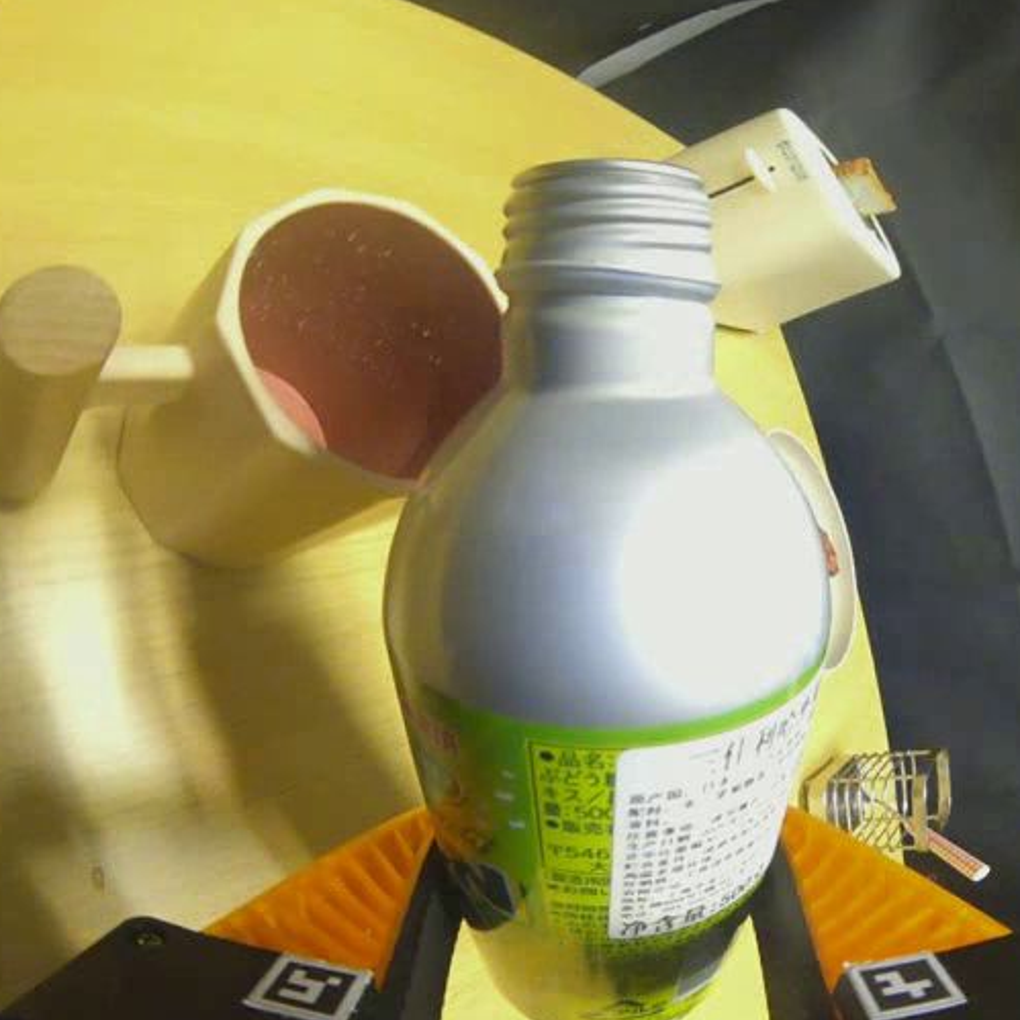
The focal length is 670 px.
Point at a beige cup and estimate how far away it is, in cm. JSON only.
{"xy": [305, 393], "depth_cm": 24.7}
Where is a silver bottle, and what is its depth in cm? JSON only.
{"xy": [604, 597], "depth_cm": 7.2}
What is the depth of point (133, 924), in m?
0.066
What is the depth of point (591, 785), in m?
0.078
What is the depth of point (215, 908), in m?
0.174
